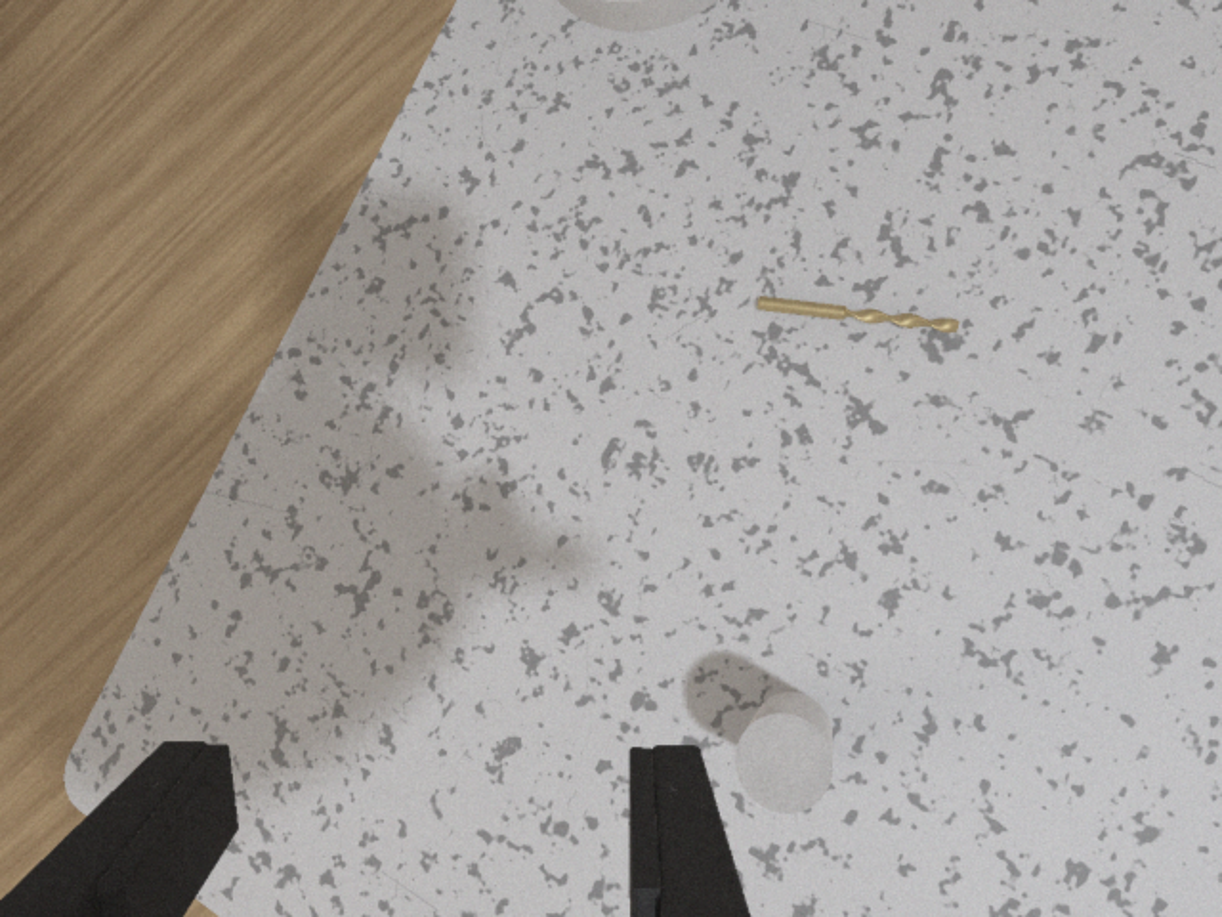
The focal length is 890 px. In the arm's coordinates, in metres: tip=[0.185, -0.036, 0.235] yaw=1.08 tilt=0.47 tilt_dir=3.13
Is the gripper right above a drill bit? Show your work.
Drill bit: pixel (858, 314)
Going straight down, the gripper lands at: (702, 658)
Error right in the image ≈ 0.053 m
Error up in the image ≈ 0.112 m
Image right, in the arm's axes = (cos(yaw), sin(yaw)) = (cos(1.08), sin(1.08)) = (0.471, 0.882)
Image up, in the arm's axes = (-sin(yaw), cos(yaw)) = (-0.882, 0.471)
Move = error right × image right + error up × image up = 0.053 × (0.471, 0.882) + 0.112 × (-0.882, 0.471) = (-0.074, 0.099) m
Goal = tip + move = (0.185, -0.036) + (-0.074, 0.099) = (0.111, 0.063) m
Length of the move = √((-0.074)² + 0.099²) = 0.124 m
Lined up (within 0.02 m)? 0.124 ≥ 0.02, so no
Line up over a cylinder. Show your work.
Cylinder: pixel (787, 753)
Going straight down, the gripper lands at: (702, 658)
Error right in the image ≈ 0.030 m
Error up in the image ≈ -0.019 m
Image right, in the arm's axes = (cos(yaw), sin(yaw)) = (cos(1.08), sin(1.08)) = (0.471, 0.882)
Image up, in the arm's axes = (-sin(yaw), cos(yaw)) = (-0.882, 0.471)
Move = error right × image right + error up × image up = 0.030 × (0.471, 0.882) + (-0.019) × (-0.882, 0.471) = (0.031, 0.018) m
Goal = tip + move = (0.185, -0.036) + (0.031, 0.018) = (0.216, -0.018) m
Length of the move = √(0.031² + 0.018²) = 0.036 m
Lined up to begin with (within 0.02 m)? 0.036 ≥ 0.02, so no
